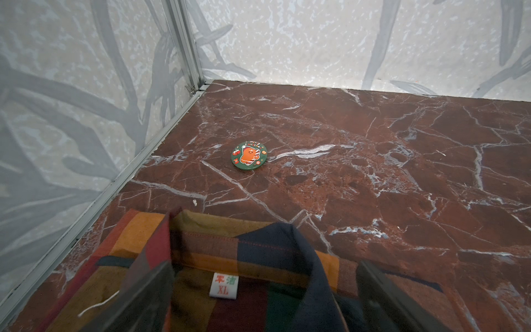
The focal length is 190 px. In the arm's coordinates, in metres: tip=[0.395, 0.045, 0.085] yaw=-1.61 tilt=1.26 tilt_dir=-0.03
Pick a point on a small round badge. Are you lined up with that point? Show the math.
Small round badge: pixel (249, 153)
Going straight down, the gripper lands at: (265, 296)
Offset right in the picture: about -0.019 m
Offset up in the picture: about 0.157 m
Picture right, in the arm's axes = (cos(yaw), sin(yaw)) = (cos(-1.61), sin(-1.61)) = (-0.039, -0.999)
Picture up, in the arm's axes = (-sin(yaw), cos(yaw)) = (0.999, -0.039)
Move = offset right * picture right + offset up * picture up = -0.019 * (-0.039, -0.999) + 0.157 * (0.999, -0.039) = (0.158, 0.013) m
Target = tip + move = (0.395, 0.045) + (0.158, 0.013) = (0.553, 0.058) m
Distance to move = sqrt(0.158^2 + 0.013^2) = 0.159 m
Lined up (within 0.02 m)? 0.159 >= 0.02, so no
